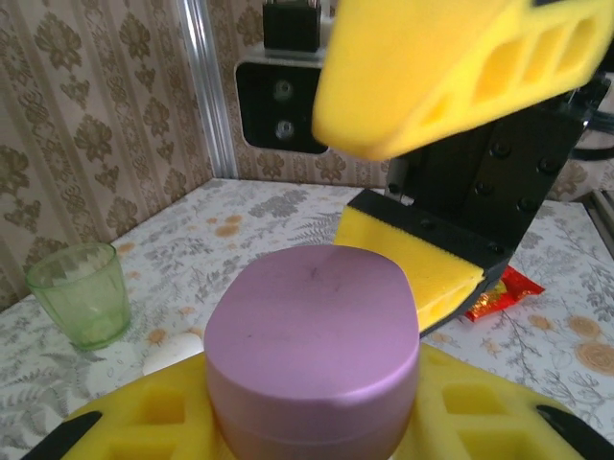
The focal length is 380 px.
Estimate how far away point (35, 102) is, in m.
0.497
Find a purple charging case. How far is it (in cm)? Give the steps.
Pixel: (312, 334)
Edges: (205, 352), (417, 352)
Apparent span = 417 − 205 = 212 px
True span ≈ 3.4 cm
Distance from the camera = focal length × true span / apparent span = 380 × 3.4 / 212 = 6.1 cm
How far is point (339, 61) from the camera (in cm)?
6.2
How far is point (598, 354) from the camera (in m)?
0.335
